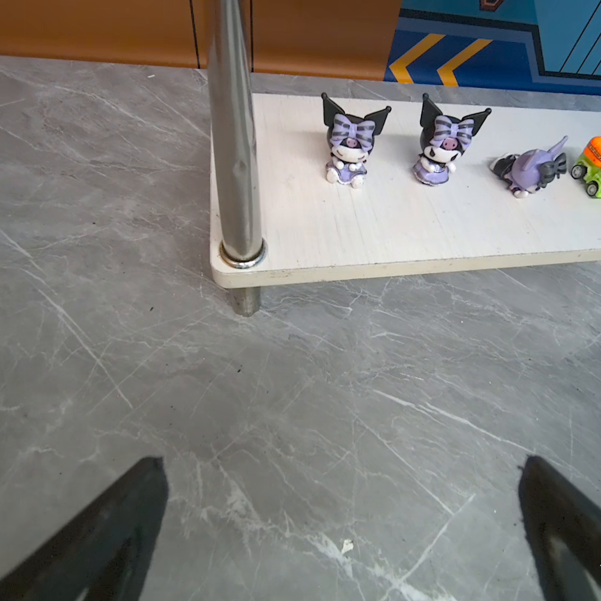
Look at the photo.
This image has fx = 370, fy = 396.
Would the purple horned toy seen at (532, 169) remain out ahead of the end effector after it moves 10 centimeters forward? Answer yes or no. Answer: yes
Where is the purple horned toy seen at (532, 169) vertically relative to where my hand is pointing, in the wrist camera image in cm? Answer: up: 2.0 centimeters
Tell me if the purple horned toy seen at (532, 169) is further right than the fingers. Answer yes or no. Answer: yes
